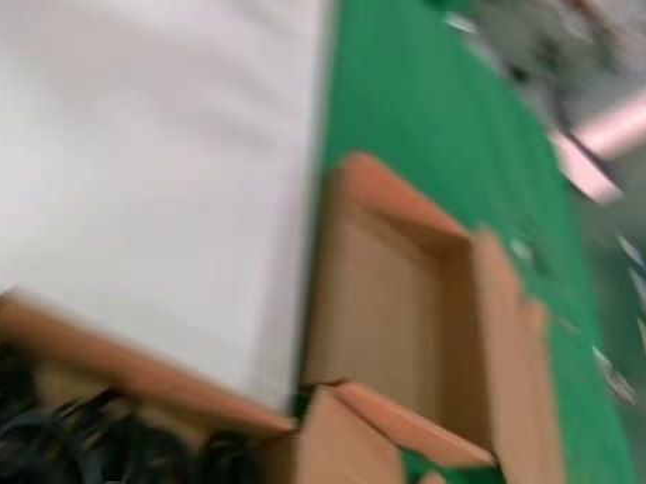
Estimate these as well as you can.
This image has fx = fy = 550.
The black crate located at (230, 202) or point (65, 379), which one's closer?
Not in this picture.
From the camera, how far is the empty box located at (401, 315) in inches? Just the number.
21.7
